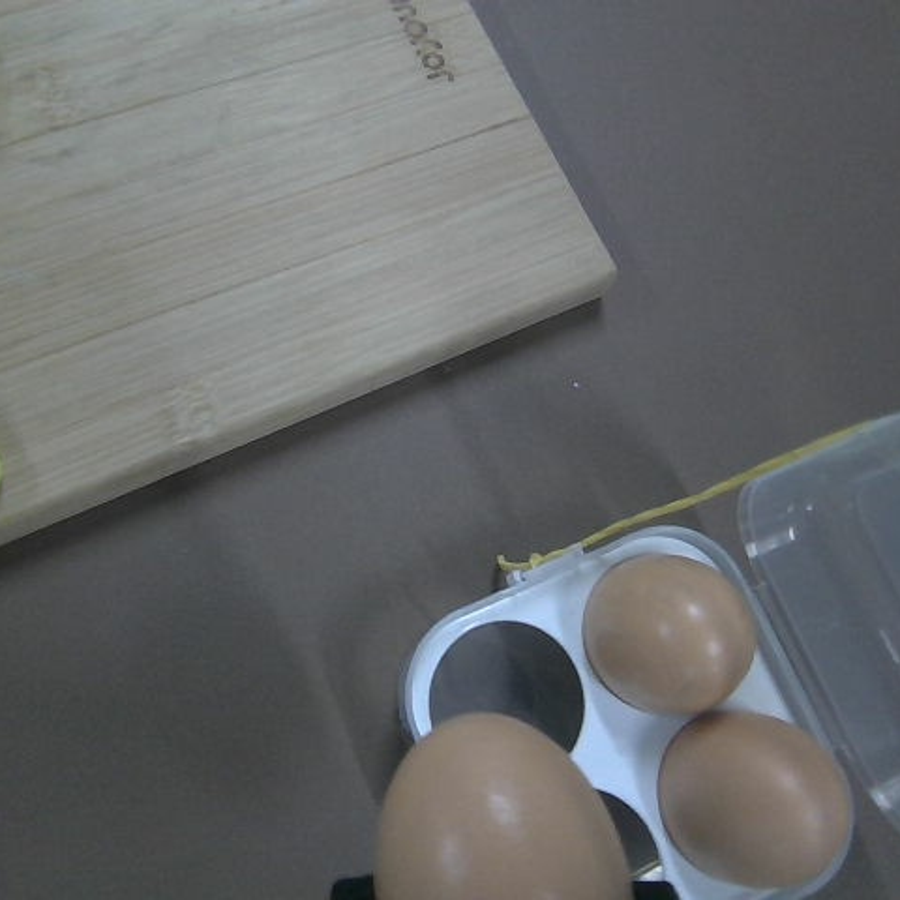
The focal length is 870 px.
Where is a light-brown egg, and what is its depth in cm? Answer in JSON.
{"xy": [490, 816], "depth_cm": 13.8}
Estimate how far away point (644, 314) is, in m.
0.303
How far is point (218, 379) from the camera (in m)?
0.253
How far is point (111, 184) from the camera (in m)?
0.263
